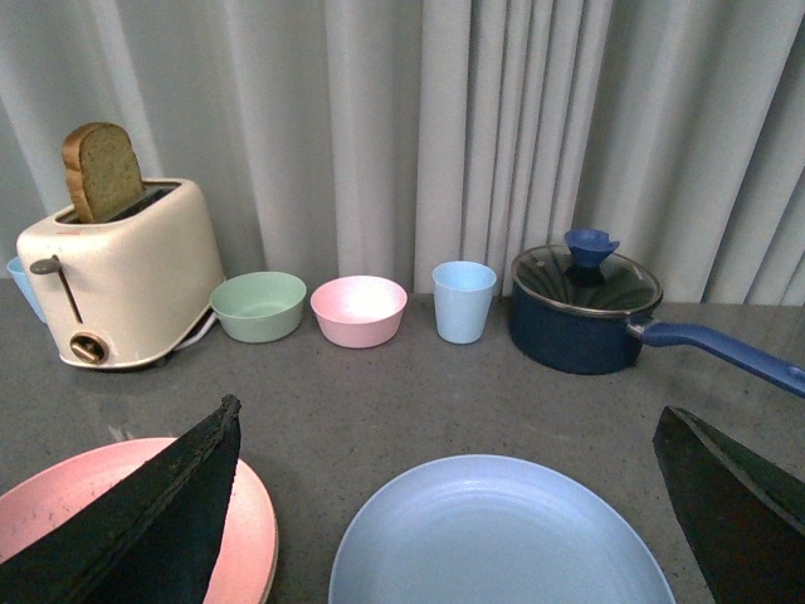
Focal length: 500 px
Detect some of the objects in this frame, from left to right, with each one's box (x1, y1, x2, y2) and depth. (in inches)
pink plate: [0, 438, 278, 604]; 13.3 in
cream toaster: [18, 179, 224, 369]; 19.5 in
bread slice: [62, 122, 145, 223]; 21.2 in
green bowl: [210, 272, 307, 344]; 25.9 in
pink bowl: [311, 276, 408, 349]; 25.6 in
blue plate: [330, 456, 674, 604]; 15.0 in
light blue cup: [433, 260, 497, 344]; 22.0 in
blue saucepan: [509, 229, 805, 398]; 20.3 in

